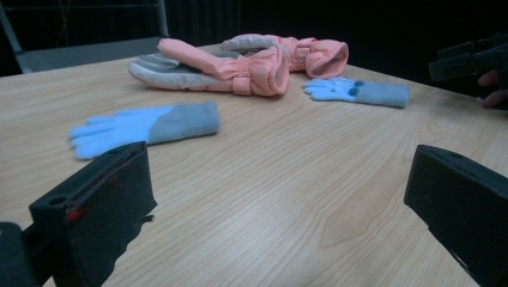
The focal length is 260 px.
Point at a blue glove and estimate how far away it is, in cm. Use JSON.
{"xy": [336, 89], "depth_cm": 35.0}
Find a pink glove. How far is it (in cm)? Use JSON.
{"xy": [189, 68], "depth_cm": 33.9}
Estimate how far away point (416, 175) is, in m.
0.085
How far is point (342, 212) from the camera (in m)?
0.176
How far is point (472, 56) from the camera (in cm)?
30.2
